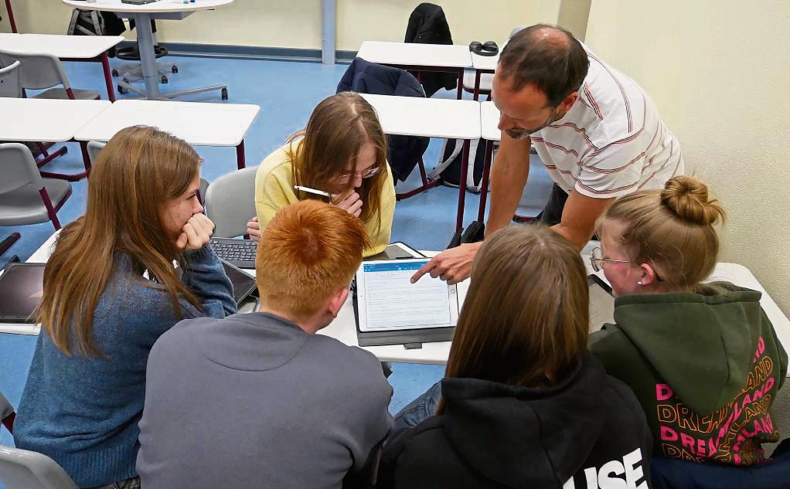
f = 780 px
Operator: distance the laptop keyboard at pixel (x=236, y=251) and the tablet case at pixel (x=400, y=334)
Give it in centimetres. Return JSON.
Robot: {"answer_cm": 59.9}
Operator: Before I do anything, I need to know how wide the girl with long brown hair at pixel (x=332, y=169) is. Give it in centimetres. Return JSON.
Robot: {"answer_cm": 43.4}
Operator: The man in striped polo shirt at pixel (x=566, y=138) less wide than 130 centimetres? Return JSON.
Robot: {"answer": true}
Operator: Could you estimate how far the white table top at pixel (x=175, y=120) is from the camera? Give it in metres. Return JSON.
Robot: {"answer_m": 3.067}
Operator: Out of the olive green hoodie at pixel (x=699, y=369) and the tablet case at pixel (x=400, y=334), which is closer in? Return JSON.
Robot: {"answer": "olive green hoodie"}
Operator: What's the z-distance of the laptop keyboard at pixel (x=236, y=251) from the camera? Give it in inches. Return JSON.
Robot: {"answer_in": 88.1}
